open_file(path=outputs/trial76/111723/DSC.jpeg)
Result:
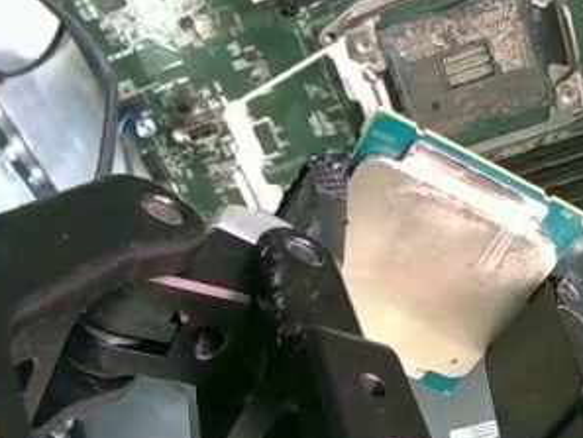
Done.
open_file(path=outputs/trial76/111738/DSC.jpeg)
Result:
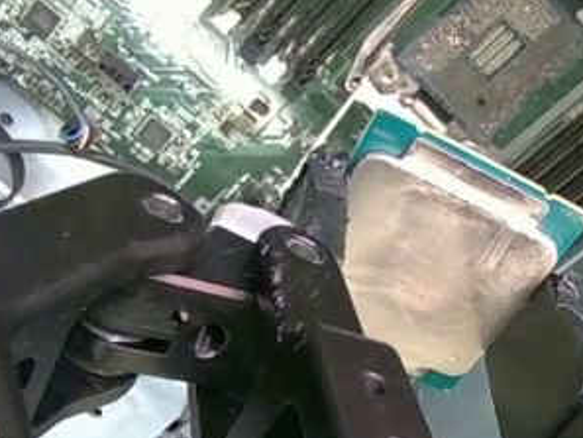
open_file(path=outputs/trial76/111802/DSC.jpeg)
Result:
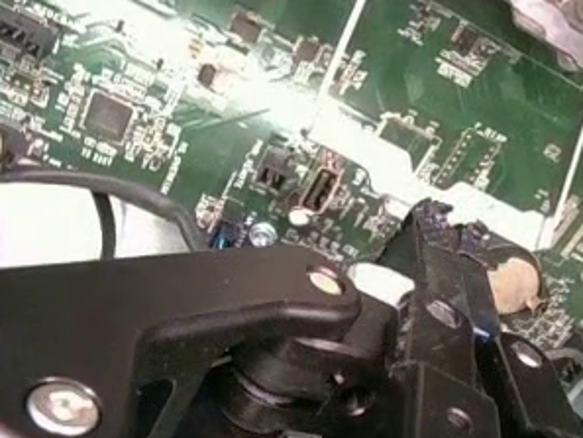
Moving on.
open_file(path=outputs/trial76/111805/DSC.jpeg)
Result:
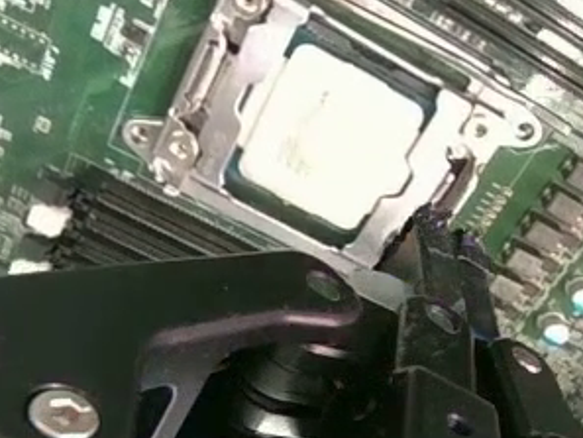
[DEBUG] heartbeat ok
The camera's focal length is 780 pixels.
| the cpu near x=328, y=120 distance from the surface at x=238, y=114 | 1.0 in |
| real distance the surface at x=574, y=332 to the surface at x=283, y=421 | 6.5 in |
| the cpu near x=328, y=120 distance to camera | 8.4 in |
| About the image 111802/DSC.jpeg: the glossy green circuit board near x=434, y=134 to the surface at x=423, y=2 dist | 1.4 in |
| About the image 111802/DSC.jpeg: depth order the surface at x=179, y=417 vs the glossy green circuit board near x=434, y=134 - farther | The glossy green circuit board near x=434, y=134 |
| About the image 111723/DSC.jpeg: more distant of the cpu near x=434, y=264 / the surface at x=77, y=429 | The surface at x=77, y=429 |
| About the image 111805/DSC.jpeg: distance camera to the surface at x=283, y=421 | 4.2 in |
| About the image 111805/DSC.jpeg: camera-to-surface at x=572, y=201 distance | 8.5 in |
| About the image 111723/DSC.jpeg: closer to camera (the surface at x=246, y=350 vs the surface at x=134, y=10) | The surface at x=246, y=350 |
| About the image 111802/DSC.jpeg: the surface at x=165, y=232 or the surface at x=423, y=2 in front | The surface at x=423, y=2 |
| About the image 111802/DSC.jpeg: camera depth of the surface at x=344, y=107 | 8.4 in |
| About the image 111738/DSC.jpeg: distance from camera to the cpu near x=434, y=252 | 5.7 in |
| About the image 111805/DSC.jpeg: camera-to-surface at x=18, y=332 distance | 3.1 in |
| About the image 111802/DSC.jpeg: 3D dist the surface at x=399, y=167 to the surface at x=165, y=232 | 3.1 in |
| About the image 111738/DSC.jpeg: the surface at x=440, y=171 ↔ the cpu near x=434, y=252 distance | 0.6 in |
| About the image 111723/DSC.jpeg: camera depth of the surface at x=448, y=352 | 6.1 in |
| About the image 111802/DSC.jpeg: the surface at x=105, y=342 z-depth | 3.2 in |
